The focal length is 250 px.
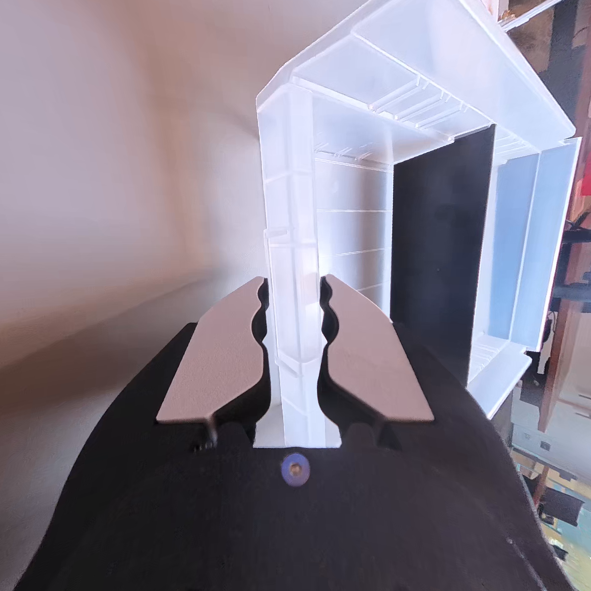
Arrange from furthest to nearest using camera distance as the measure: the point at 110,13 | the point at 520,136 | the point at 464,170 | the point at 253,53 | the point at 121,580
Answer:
1. the point at 520,136
2. the point at 464,170
3. the point at 253,53
4. the point at 110,13
5. the point at 121,580

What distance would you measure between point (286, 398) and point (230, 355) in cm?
8.6

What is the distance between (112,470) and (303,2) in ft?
0.80

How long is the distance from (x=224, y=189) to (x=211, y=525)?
145 millimetres

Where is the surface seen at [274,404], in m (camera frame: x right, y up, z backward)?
(-0.016, -0.084, -0.192)

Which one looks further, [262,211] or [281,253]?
[262,211]

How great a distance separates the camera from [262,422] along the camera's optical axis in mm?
187

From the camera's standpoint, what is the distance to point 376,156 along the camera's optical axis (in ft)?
0.63

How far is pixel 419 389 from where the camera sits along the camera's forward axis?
0.07 meters

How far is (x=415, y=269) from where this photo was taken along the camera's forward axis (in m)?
0.22

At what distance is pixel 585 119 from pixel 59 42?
157.0 cm

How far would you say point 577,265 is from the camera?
3.667 ft

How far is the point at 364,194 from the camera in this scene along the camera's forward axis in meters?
0.20

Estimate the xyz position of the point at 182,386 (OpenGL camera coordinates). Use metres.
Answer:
(-0.032, -0.026, -0.070)

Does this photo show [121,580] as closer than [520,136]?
Yes

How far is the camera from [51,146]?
3.91 inches

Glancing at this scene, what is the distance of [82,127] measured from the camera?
0.340 feet
